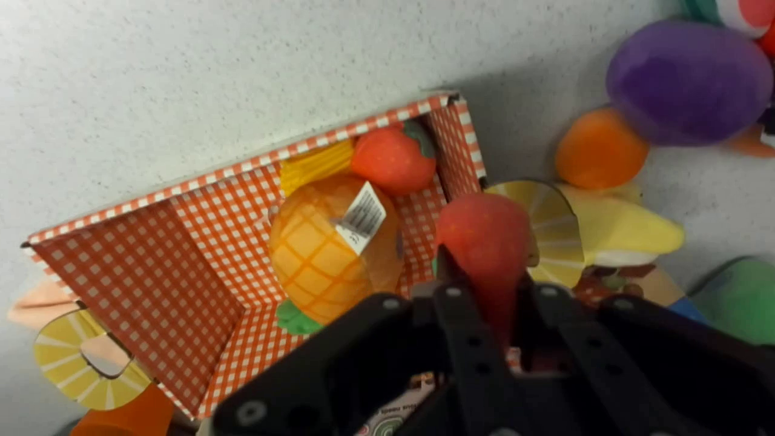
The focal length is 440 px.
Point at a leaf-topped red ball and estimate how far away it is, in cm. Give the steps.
Pixel: (394, 159)
Edge pixels: (354, 172), (433, 149)
Size in the image = sqrt((433 - 354)^2 + (172 - 149)^2) = 82 px
Physical size ≈ 5.2 cm
Depth = focal length * physical size / size in the image = 440 * 5.2 / 82 = 27.9 cm
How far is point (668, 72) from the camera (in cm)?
23.9
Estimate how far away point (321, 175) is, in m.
0.306
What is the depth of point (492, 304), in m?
0.141
